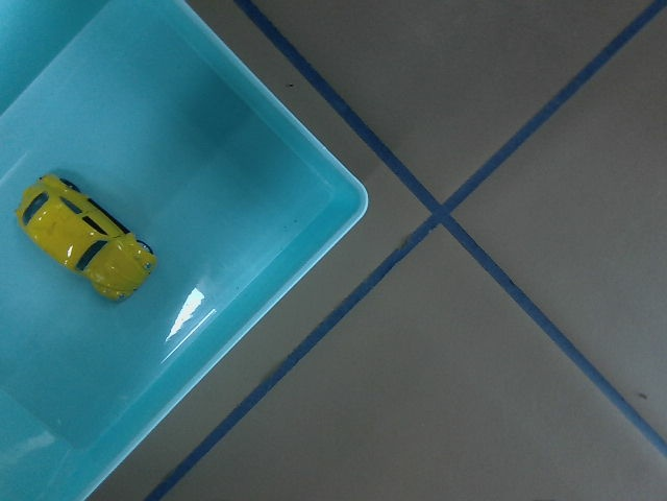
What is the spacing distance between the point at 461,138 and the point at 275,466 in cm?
32.6

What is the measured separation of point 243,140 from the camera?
38.2cm

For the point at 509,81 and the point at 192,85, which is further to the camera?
the point at 509,81

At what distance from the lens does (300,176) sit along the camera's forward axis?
0.390 m

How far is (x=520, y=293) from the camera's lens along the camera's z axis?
0.427 m

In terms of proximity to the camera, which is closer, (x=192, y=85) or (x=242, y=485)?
(x=192, y=85)

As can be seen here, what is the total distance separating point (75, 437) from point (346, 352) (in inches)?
9.35

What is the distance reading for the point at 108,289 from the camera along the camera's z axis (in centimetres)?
36.6

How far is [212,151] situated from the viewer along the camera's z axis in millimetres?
381

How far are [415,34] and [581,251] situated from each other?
235 mm

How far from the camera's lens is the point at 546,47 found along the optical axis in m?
0.398

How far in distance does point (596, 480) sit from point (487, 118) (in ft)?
1.174

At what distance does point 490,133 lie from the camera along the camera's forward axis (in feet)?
1.325

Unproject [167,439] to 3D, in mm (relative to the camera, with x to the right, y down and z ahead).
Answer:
(-144, 164, 413)

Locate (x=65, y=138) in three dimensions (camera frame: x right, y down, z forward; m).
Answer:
(-0.207, -0.085, 0.370)

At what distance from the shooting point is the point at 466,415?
1.437 feet

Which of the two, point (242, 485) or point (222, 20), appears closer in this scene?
point (222, 20)

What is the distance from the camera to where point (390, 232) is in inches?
16.04

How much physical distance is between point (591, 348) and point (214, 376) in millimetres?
339

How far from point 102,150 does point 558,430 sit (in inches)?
18.32

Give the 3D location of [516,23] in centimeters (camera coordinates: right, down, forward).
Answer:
(14.8, -18.4, 39.3)
